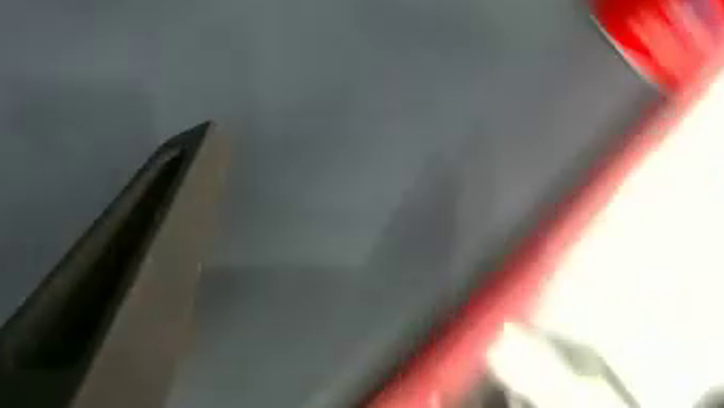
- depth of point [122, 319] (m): 0.088
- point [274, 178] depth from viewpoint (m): 0.218
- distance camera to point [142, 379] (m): 0.094
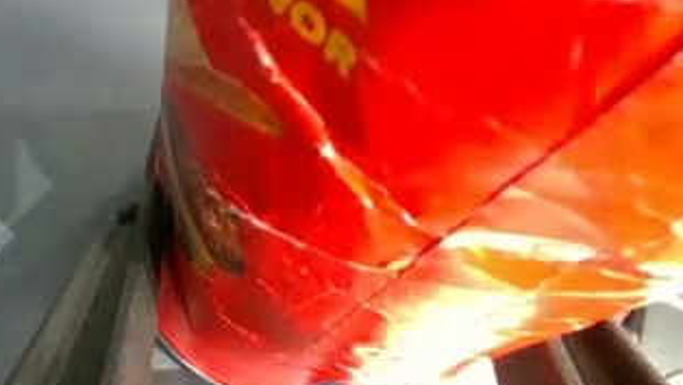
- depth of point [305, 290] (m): 0.078
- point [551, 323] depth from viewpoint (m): 0.077
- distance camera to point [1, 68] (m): 0.145
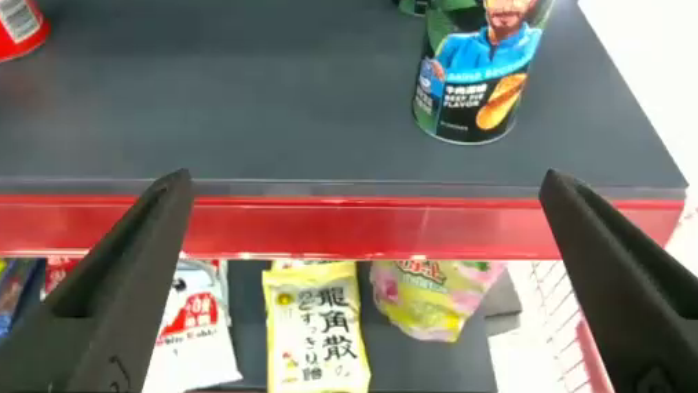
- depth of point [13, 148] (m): 0.280
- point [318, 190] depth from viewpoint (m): 0.269
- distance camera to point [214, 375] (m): 0.566
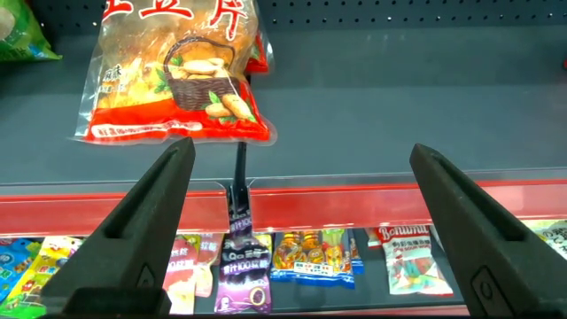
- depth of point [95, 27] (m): 0.423
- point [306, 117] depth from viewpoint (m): 0.301
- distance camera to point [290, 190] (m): 0.237
